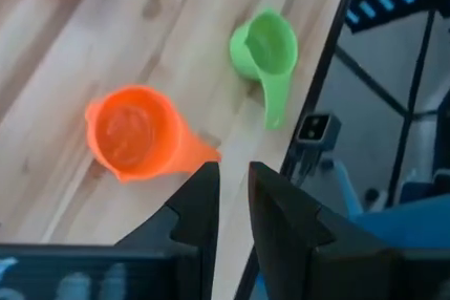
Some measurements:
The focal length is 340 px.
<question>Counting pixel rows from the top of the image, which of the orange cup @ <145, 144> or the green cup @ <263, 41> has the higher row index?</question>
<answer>the orange cup</answer>
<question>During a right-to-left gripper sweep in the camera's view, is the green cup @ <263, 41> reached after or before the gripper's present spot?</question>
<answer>before</answer>
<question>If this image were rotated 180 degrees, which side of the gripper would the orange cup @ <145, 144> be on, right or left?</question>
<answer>right</answer>
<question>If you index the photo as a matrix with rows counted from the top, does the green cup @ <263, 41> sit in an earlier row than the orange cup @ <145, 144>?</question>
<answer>yes</answer>
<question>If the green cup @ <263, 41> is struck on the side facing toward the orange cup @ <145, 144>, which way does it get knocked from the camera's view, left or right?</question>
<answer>right</answer>
